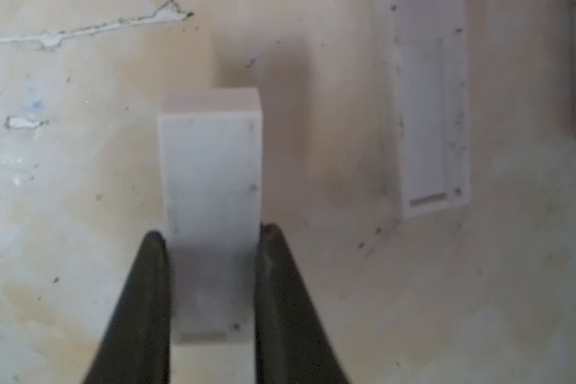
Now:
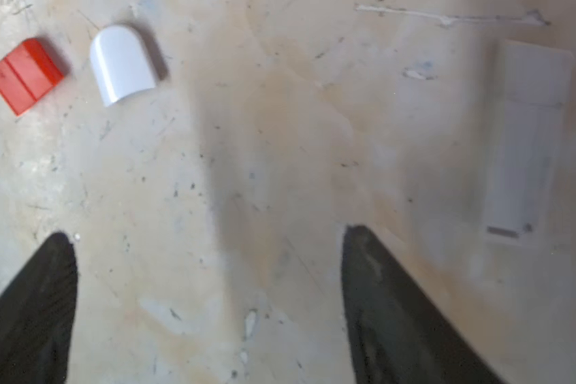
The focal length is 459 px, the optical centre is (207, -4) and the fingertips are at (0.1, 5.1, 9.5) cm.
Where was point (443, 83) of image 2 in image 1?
[64, 125]
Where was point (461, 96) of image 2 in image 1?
[92, 136]
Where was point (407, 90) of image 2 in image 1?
[16, 145]
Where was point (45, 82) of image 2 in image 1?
out of view
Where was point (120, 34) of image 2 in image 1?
out of view
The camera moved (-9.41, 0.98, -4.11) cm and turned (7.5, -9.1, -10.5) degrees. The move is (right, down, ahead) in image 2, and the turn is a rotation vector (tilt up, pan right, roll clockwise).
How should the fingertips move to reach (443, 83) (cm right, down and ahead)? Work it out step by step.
Same point in image 1: (64, 125)
Lens distortion: small
With the camera's turn undone = (64, 125) rotated by (-7.5, 9.1, 10.5) degrees = (110, 163)
Shift in x = 110 − 443 = -333 px
Pixels from centre = 110 − 207 = -97 px
Depth = (focal length × move right − pixels from centre × move ahead) / shift = (459 × (-9.41) − (-97) × (-4.11)) / (-333) = (-4319.19 − 398.67) / (-333) = -4717.86 / (-333) = 14.2 cm
Right of the camera ≈ 7.3 cm
Down from the camera ≈ 2.5 cm
Offset = (right, down, depth) − fingertips = (7.3, 2.5, 14.2) − (0.1, 5.1, 9.5) = (7.2, -2.6, 4.7) cm
Between the fingers? no
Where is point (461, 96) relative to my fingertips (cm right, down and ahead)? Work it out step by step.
Same point in image 1: (92, 136)
Lens distortion: small
With the camera's turn undone = (92, 136) rotated by (-7.5, 9.1, 10.5) degrees = (134, 181)
Shift in x = 134 − 461 = -327 px
Pixels from centre = 134 − 207 = -73 px
Depth = (focal length × move right − pixels from centre × move ahead) / shift = (459 × (-9.41) − (-73) × (-4.11)) / (-327) = (-4319.19 − 300.03) / (-327) = -4619.22 / (-327) = 14.1 cm
Right of the camera ≈ 7.8 cm
Down from the camera ≈ 2.9 cm
Offset = (right, down, depth) − fingertips = (7.8, 2.9, 14.1) − (0.1, 5.1, 9.5) = (7.7, -2.2, 4.6) cm
Between the fingers? no
